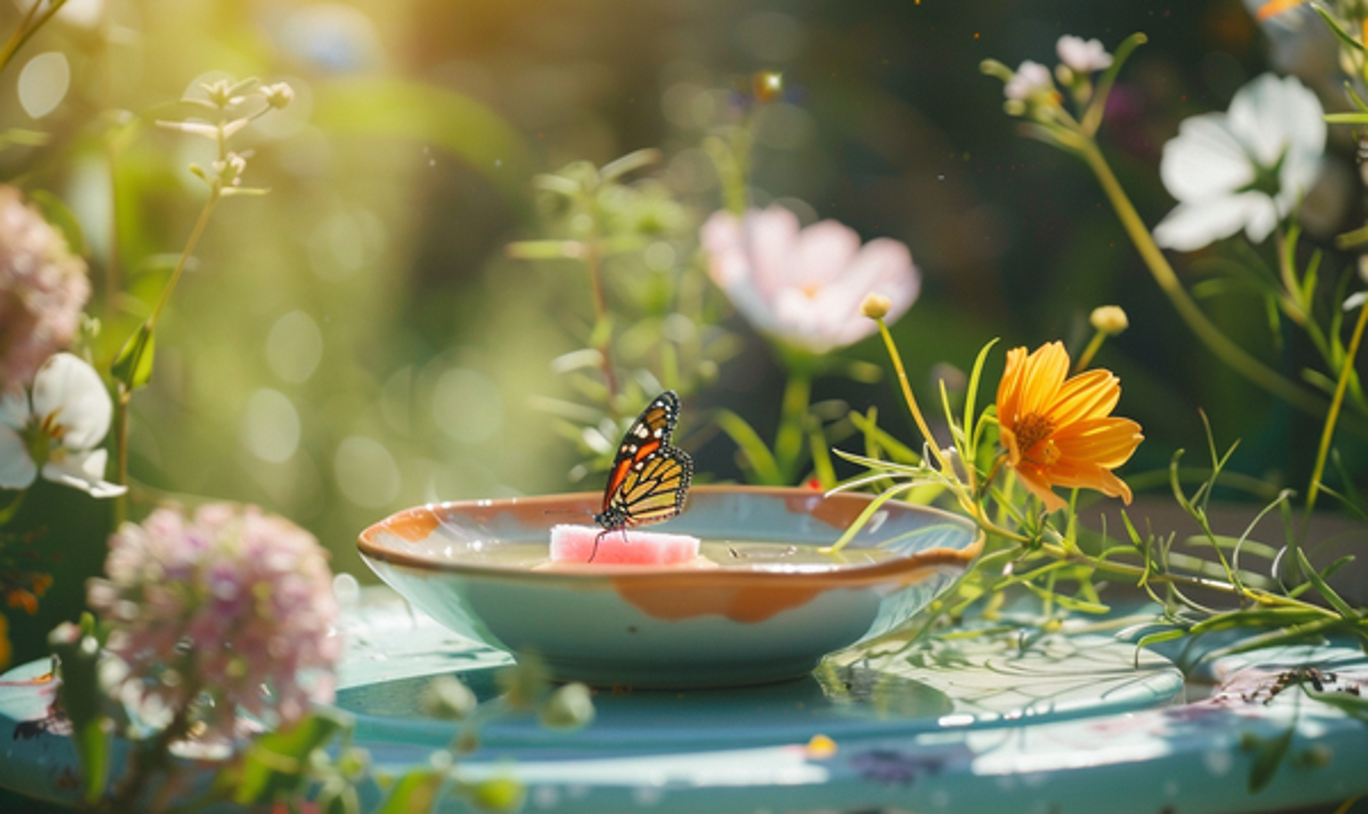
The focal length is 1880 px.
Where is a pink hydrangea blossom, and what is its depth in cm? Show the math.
Pixel: (222, 612)
Endpoints: (106, 564), (336, 660)
Apparent span = sqrt((336 - 106)^2 + (660 - 564)^2) = 249 px
Physical span ≈ 7.8 cm
Distance = focal length * physical span / apparent span = 1880 * 7.8 / 249 = 58.9 cm
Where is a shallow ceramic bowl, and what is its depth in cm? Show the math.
Pixel: (666, 600)
Endpoints: (388, 582), (963, 573)
Apparent span = sqrt((963 - 388)^2 + (582 - 573)^2) = 575 px
Physical span ≈ 21.7 cm
Distance = focal length * physical span / apparent span = 1880 * 21.7 / 575 = 70.9 cm
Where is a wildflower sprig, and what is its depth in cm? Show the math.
Pixel: (220, 183)
Endpoints: (119, 479), (251, 78)
Apparent span = sqrt((251 - 119)^2 + (479 - 78)^2) = 422 px
Physical span ≈ 17.9 cm
Distance = focal length * physical span / apparent span = 1880 * 17.9 / 422 = 79.7 cm
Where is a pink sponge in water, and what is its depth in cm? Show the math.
Pixel: (621, 548)
Endpoints: (552, 543), (696, 550)
Apparent span = sqrt((696 - 552)^2 + (550 - 543)^2) = 144 px
Physical span ≈ 6.0 cm
Distance = focal length * physical span / apparent span = 1880 * 6.0 / 144 = 78.3 cm
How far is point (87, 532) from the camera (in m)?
0.945
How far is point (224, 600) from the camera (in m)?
0.584
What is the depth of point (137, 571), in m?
0.590
